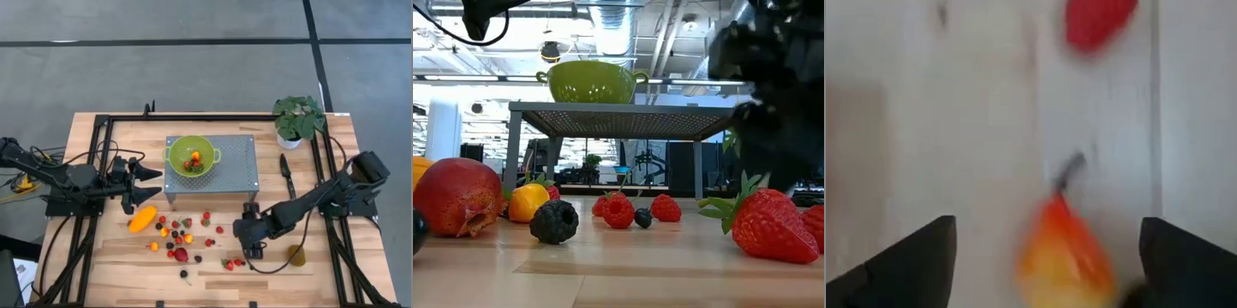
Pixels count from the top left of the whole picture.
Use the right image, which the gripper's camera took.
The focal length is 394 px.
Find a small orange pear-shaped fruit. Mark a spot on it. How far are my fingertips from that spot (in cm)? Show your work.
Where the fingertips would meet: at (1050, 232), depth ≈ 10.9 cm
Small orange pear-shaped fruit: at (1062, 266), depth ≈ 11.3 cm
Ahead = object depth - fingertip depth = 11.3 - 10.9 = 0.4 cm
Right of the fingertips ≈ 0.4 cm
Down from the fingertips ≈ 1.0 cm
Distance = √(ahead² + right² + down²) = √(0.4² + 0.4² + 1.0²) = 1.1 cm
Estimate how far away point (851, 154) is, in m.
0.139
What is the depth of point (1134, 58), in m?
0.141
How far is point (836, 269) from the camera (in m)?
0.136
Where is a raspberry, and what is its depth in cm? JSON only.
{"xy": [1100, 5], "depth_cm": 12.9}
